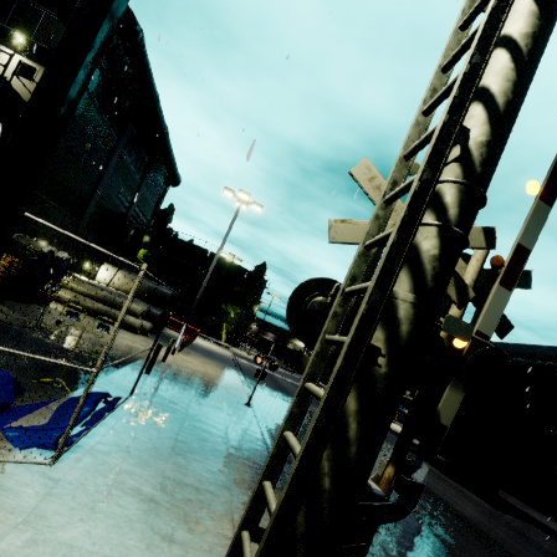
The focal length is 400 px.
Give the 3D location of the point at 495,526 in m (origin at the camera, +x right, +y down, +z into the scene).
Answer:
(8.50, 9.73, 14.11)

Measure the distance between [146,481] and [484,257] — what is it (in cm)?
591

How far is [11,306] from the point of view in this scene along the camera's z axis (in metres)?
17.3

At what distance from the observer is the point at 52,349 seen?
12691 millimetres

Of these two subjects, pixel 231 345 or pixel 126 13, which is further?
pixel 231 345

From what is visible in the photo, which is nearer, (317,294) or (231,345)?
(317,294)

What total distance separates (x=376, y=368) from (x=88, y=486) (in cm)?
451

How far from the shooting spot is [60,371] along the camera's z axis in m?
10.7

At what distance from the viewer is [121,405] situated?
9.33 m

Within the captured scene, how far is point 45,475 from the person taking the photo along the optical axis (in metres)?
5.09

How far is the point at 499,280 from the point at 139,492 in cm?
582

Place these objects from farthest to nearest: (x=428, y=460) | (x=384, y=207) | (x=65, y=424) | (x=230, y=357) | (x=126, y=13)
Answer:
(x=230, y=357) → (x=428, y=460) → (x=126, y=13) → (x=65, y=424) → (x=384, y=207)

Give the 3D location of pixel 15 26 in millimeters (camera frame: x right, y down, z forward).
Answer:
(-11592, -10935, 19744)

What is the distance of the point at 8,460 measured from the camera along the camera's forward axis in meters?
5.03

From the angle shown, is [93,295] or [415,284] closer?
[415,284]

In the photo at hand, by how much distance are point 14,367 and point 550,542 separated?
20967 mm

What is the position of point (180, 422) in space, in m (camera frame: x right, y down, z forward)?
(-2.50, 3.75, 9.99)

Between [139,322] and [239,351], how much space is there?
116ft

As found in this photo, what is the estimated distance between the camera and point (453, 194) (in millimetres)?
3348

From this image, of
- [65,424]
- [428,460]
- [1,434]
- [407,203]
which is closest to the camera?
[407,203]

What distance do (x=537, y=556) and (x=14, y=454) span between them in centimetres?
1600

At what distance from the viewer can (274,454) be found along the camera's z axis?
3428mm

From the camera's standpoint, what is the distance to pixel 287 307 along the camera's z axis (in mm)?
3878
